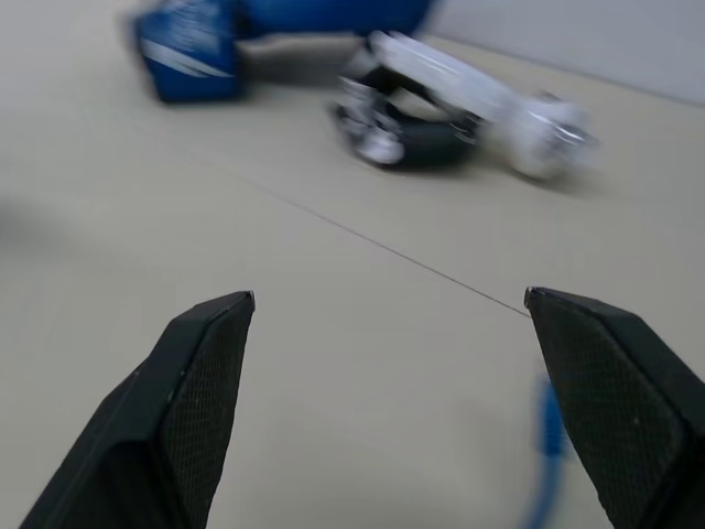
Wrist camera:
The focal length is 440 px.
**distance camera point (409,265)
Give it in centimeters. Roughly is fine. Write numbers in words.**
twenty-three centimetres

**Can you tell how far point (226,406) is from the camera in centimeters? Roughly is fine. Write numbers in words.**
eight centimetres

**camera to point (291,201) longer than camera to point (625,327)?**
yes

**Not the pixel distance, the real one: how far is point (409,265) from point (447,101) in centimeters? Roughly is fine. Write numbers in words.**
thirteen centimetres

